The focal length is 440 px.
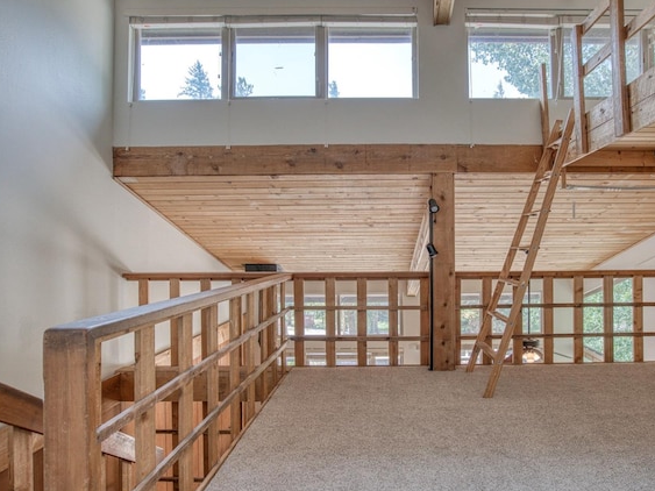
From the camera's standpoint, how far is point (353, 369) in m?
3.70

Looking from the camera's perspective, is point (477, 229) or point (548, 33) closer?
point (548, 33)

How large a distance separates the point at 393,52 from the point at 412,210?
1.54 meters

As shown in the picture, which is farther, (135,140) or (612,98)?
(135,140)

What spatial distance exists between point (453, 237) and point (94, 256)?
3132 mm

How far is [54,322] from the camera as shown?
132 inches

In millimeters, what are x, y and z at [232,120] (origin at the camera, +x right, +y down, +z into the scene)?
(-867, -1141, 4068)

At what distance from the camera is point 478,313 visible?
24.8 feet

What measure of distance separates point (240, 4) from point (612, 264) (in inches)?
244

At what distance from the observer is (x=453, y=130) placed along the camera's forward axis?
3947mm

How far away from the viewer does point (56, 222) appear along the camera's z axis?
11.2 feet

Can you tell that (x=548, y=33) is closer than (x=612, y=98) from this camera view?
No

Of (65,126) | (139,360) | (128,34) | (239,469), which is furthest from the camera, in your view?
(128,34)

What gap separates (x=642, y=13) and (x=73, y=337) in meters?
2.98

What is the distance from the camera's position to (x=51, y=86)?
11.2 ft

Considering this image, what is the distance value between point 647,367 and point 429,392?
1.97m

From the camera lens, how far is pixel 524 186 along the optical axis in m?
4.23

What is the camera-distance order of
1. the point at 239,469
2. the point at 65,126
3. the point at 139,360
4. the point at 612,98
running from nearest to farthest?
the point at 139,360 < the point at 239,469 < the point at 612,98 < the point at 65,126

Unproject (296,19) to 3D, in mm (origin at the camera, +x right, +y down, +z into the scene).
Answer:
(-286, -2091, 4118)

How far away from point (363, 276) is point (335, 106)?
157 cm

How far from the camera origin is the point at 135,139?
413cm

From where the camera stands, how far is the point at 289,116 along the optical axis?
4.05 meters

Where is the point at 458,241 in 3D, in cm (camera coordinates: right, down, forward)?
(165, -5, 544)
